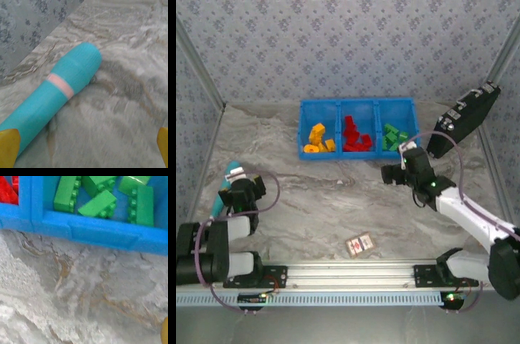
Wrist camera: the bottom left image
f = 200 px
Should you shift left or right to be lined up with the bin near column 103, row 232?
Right!
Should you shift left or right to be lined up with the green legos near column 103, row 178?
Right!
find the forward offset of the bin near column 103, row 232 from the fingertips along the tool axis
Around 125 mm forward.
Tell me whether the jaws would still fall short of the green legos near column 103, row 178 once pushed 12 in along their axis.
no
